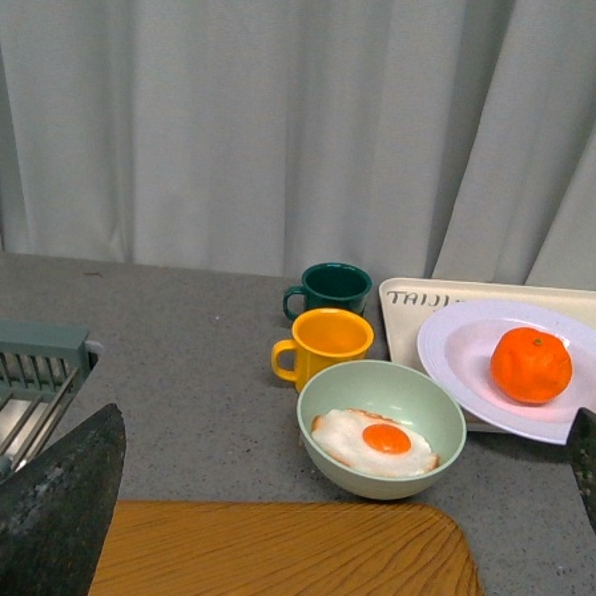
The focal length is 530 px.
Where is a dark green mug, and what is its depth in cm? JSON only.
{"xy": [334, 285], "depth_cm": 60.4}
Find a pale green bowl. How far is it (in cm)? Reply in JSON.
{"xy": [387, 389], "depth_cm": 47.4}
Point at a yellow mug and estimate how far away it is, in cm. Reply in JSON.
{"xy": [330, 335], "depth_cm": 52.3}
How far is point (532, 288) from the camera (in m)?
0.694
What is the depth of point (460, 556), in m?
0.369
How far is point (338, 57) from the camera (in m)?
0.568
